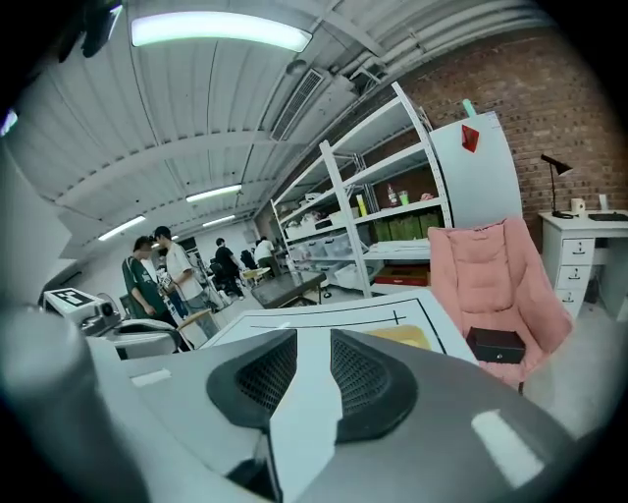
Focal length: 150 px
How distant is the point at (410, 131) from the point at (410, 147)?
1: 0.77 m
2: 1.48 m
3: 0.21 m
4: 0.40 m
1

Is the point at (194, 177) less than 1.3 m out from the lens?
1: No
2: Yes
1

Camera distance of the point at (314, 320)?
1: 0.47 m
2: 1.00 m
1

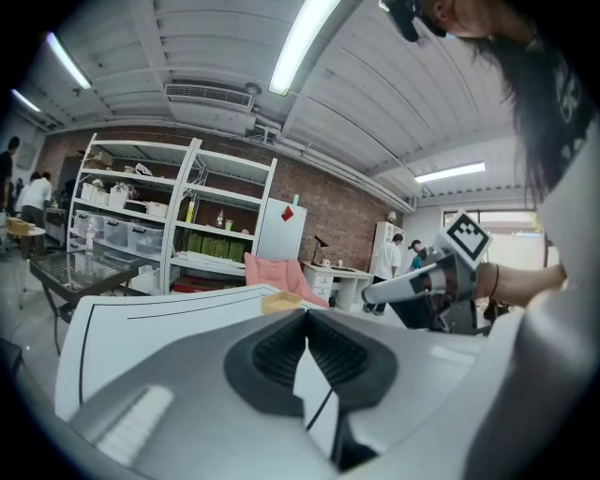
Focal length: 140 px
How distant is the point at (342, 286) from the point at (227, 257)?
1: 1.30 m
2: 2.11 m
3: 3.42 m
2

Is the point at (227, 257) less than 0.9 m out from the lens?
1: No
2: Yes
1

Camera distance of the point at (400, 230)?
1: 1.78 m
2: 3.28 m
2

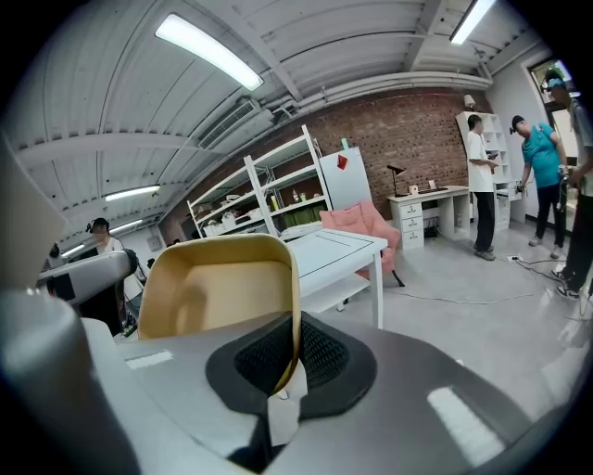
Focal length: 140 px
How distant is the point at (311, 121) from the point at (408, 148)?
1: 1.00 m
2: 0.33 m
3: 0.57 m
4: 1.73 m
4

Is the point at (408, 148) less than 3 m out from the lens?
1: No
2: Yes
2

Camera distance of the point at (202, 187)?
1: 1.77 m
2: 3.39 m
3: 0.93 m
2

